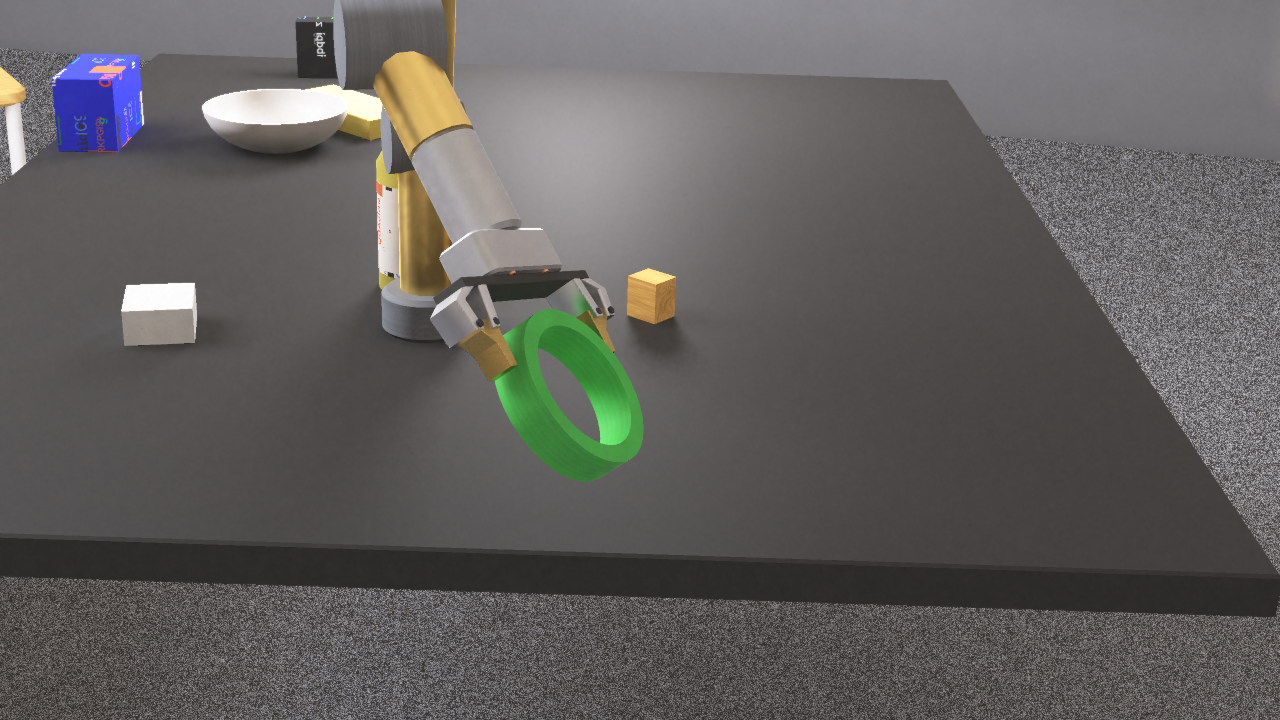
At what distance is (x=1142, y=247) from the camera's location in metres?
4.080

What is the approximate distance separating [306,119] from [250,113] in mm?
61

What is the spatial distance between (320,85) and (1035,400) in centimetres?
113.2

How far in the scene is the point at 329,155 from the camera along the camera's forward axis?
6.032 ft

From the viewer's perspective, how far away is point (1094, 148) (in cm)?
489.1

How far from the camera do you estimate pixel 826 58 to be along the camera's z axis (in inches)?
197.29

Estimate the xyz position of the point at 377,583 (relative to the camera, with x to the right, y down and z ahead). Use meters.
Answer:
(-0.160, 0.136, 1.063)

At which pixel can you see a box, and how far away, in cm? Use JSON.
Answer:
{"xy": [98, 103], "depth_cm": 180.1}

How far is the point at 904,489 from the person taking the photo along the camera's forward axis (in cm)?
115.0

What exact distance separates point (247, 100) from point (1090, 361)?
992mm

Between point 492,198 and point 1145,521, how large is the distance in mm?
471

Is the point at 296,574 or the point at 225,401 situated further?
the point at 225,401

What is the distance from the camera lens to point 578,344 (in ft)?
3.290

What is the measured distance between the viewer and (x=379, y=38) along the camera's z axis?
0.992m

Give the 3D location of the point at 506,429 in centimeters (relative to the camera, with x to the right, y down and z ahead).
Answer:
(-9.3, 4.8, 121.6)

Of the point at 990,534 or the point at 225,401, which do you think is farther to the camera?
the point at 225,401

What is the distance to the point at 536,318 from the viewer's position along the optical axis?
96.7 centimetres

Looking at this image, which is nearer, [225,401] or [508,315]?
[225,401]
